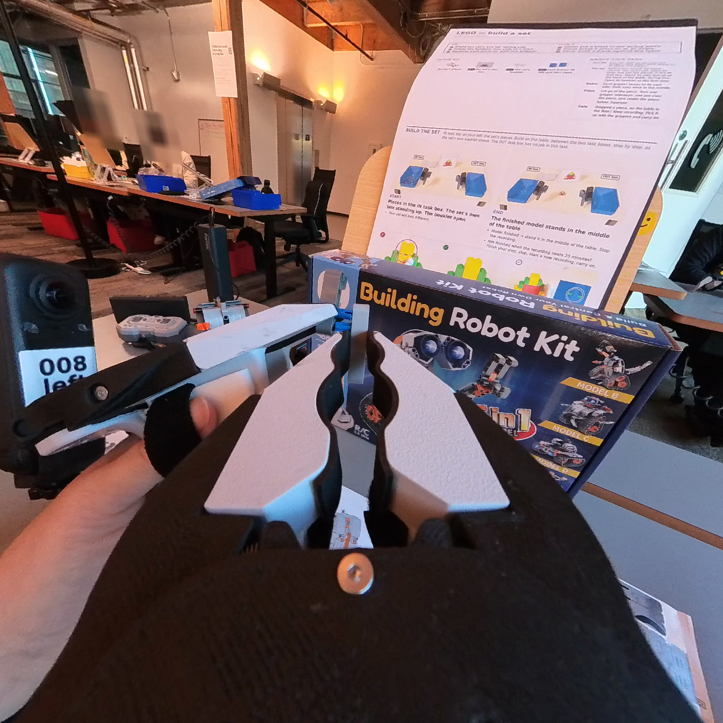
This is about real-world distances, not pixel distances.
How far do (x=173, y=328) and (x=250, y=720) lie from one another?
0.618m

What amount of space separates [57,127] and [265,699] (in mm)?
6528

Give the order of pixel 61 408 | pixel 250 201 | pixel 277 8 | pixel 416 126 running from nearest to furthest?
pixel 61 408
pixel 416 126
pixel 250 201
pixel 277 8

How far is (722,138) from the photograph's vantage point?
267.7 centimetres

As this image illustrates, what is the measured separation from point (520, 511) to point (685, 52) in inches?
20.86

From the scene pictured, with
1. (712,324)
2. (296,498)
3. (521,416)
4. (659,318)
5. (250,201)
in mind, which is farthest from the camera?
(250,201)

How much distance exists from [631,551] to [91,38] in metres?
8.247

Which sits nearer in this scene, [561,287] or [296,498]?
[296,498]

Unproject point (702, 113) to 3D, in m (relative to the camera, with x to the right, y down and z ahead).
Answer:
(2.805, -2.052, 2.521)

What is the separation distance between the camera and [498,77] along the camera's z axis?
0.357 meters

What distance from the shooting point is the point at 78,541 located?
0.396 feet

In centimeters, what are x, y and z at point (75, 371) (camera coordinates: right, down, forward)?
(-16.5, 0.5, 17.7)

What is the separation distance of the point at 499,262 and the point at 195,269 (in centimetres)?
337.2

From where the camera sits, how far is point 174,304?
1.973 ft

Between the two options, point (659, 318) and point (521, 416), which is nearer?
point (521, 416)

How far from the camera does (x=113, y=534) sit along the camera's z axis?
127 mm

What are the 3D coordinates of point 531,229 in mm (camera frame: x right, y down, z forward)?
(192, -150, 347)

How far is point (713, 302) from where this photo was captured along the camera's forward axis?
138.7 centimetres

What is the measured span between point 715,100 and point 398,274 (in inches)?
162.41

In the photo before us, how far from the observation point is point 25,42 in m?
4.622

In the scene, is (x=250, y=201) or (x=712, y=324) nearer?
(x=712, y=324)

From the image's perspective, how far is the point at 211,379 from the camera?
0.449 feet

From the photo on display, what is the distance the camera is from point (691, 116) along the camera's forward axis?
2.518 m
